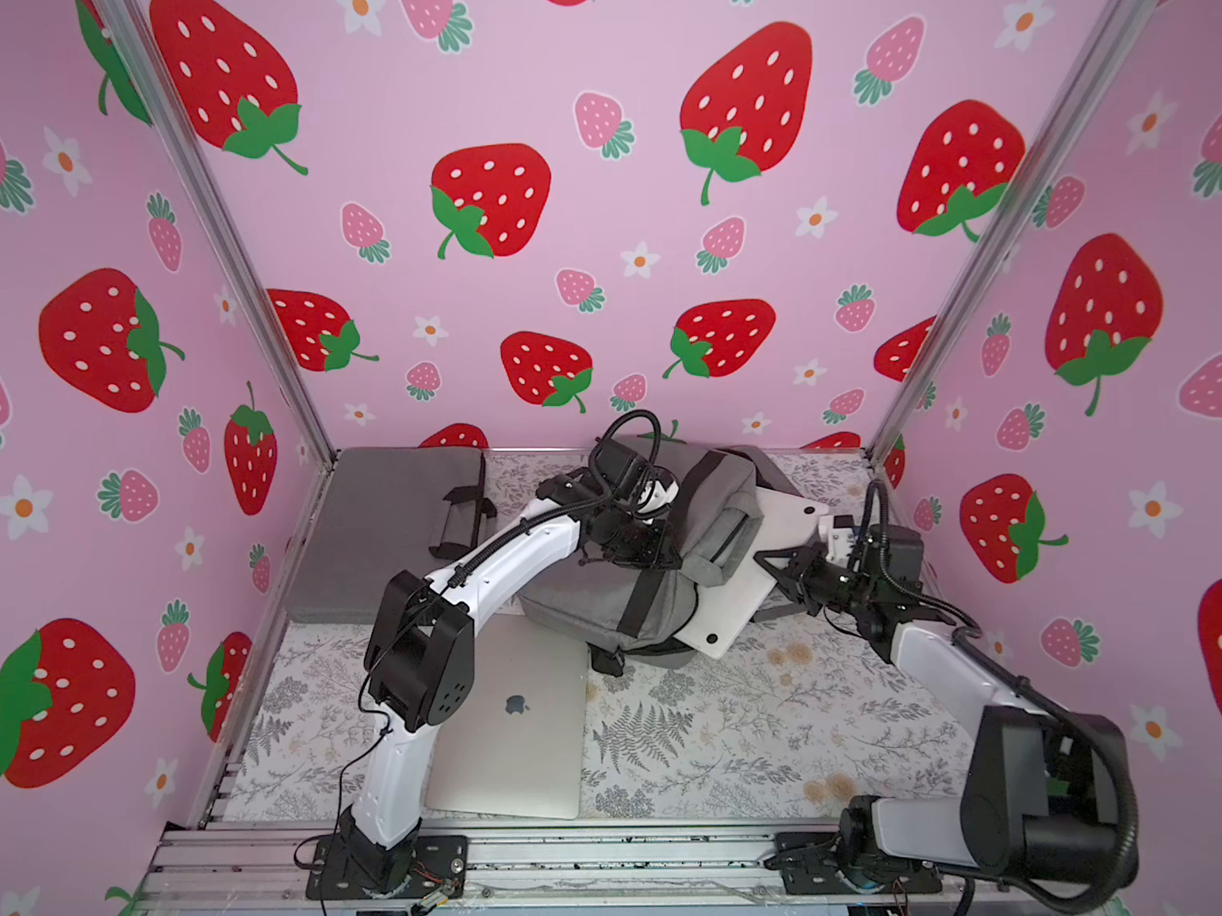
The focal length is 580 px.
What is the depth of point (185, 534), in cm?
82.9
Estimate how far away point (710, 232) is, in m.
0.921
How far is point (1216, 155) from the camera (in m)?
0.607
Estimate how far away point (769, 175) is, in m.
0.857
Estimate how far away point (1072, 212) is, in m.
0.792
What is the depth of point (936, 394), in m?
1.090
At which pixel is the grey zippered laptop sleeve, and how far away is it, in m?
(374, 508), 1.088 m
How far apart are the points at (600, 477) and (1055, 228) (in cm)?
75.6
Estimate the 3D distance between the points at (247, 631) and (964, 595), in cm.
122.9
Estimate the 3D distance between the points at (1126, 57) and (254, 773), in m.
1.484
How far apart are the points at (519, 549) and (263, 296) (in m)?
0.732
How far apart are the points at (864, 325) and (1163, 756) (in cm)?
74.1
